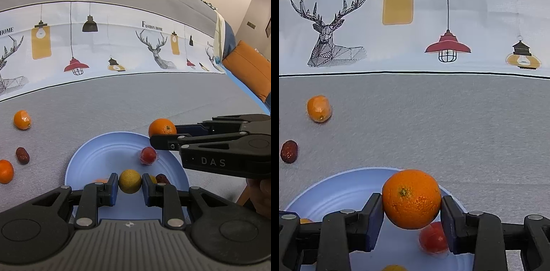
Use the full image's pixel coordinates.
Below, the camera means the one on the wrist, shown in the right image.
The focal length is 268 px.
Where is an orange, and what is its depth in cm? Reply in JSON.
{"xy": [411, 199], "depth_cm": 13.9}
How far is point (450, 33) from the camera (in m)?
0.466
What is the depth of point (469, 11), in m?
0.456
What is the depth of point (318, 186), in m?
0.262
